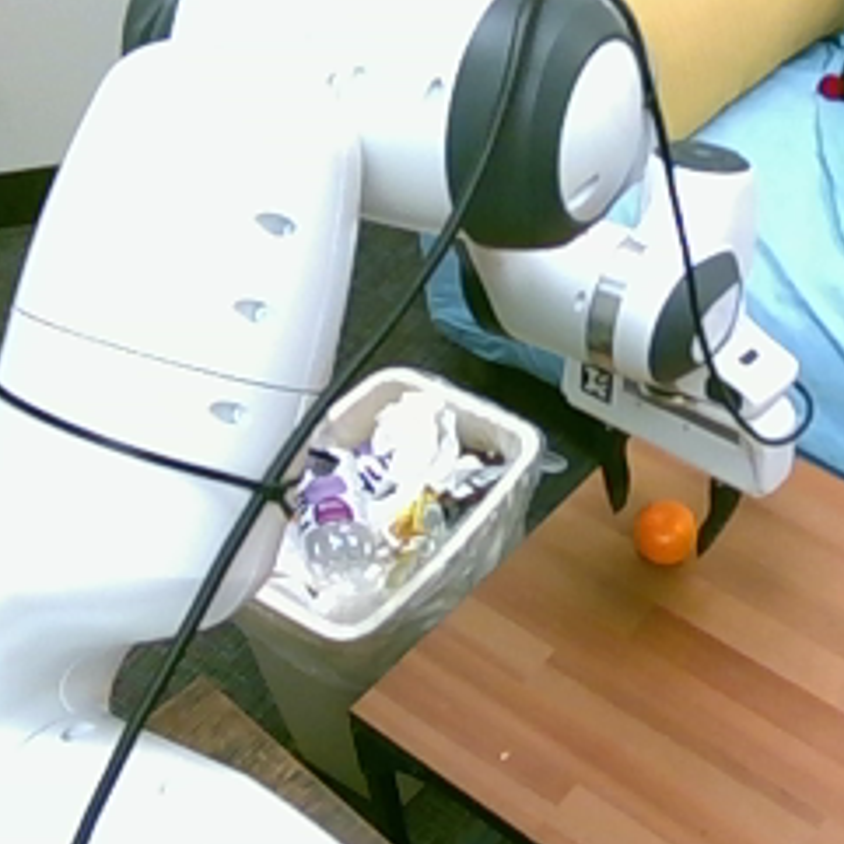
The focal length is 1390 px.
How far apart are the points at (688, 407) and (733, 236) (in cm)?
16.2
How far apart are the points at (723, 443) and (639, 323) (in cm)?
18.9
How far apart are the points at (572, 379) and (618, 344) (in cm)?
22.4
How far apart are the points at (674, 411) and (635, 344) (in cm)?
17.8
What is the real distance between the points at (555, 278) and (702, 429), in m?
0.21
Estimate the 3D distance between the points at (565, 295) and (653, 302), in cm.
6.0
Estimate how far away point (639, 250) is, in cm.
90.8
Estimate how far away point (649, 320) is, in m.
0.89
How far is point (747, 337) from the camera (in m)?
1.03
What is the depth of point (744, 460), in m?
1.05
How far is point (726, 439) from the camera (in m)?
1.05
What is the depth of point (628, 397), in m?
1.10
